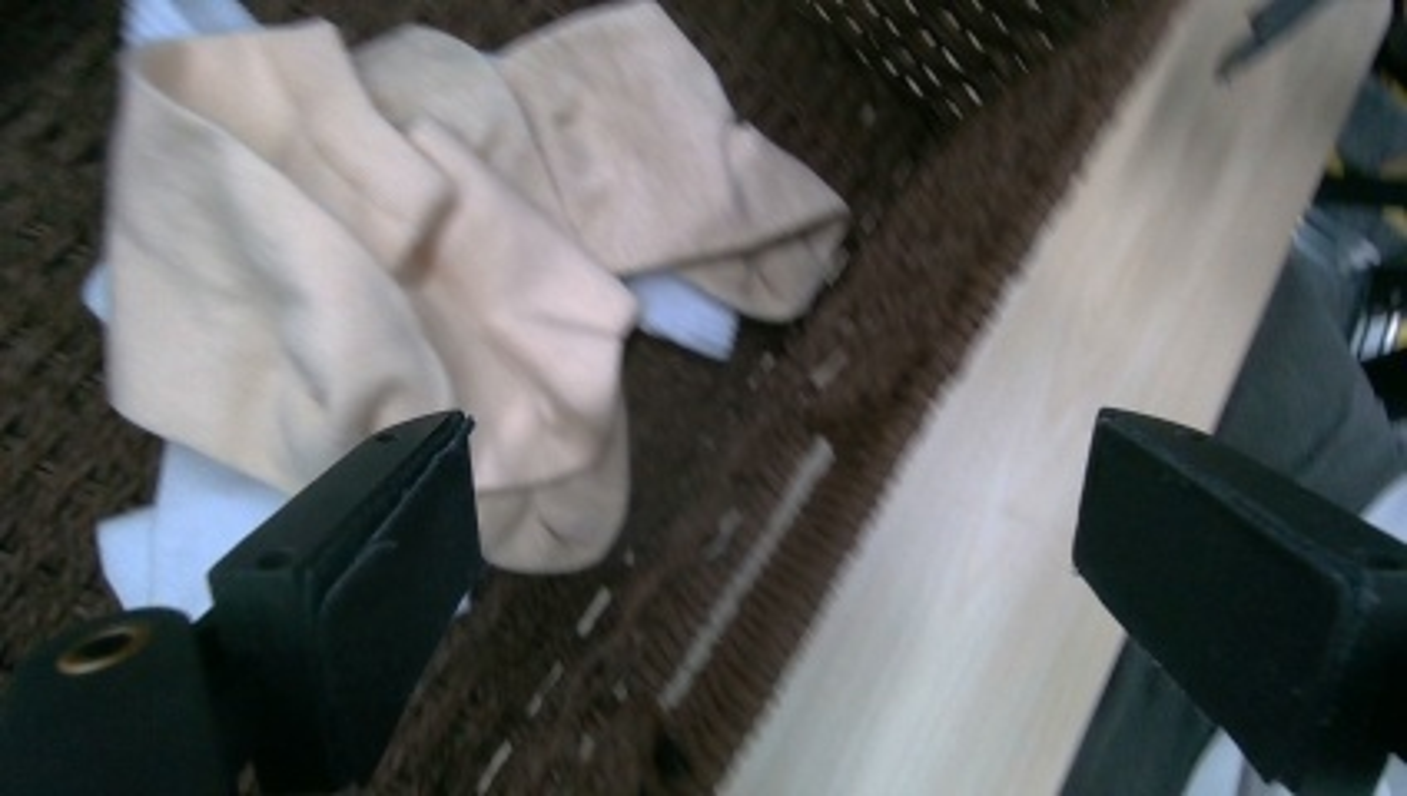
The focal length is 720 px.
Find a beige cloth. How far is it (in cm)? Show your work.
Location: (383, 213)
Edges: (115, 298), (822, 281)
Size in pixels = √((822 − 115)² + (298 − 281)²) = 707 px
Real size ≈ 20.1 cm
Depth = focal length × real size / size in pixels = 720 × 20.1 / 707 = 20.5 cm
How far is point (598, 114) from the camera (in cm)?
22.9
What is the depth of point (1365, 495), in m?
0.394
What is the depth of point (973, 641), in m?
0.266
